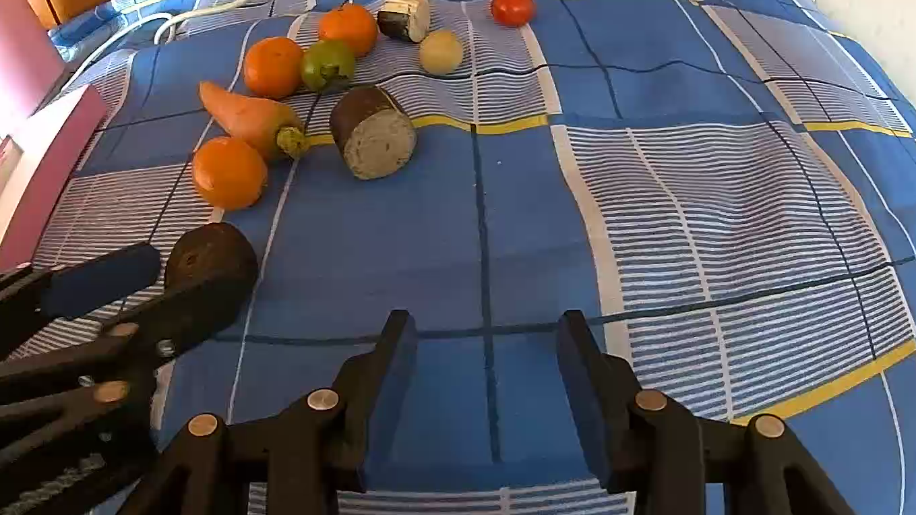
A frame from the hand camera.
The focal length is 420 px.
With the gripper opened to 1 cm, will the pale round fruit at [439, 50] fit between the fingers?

Nope

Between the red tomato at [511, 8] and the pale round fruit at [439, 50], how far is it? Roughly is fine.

~7 cm

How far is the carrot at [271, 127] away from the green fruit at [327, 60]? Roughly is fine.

~6 cm

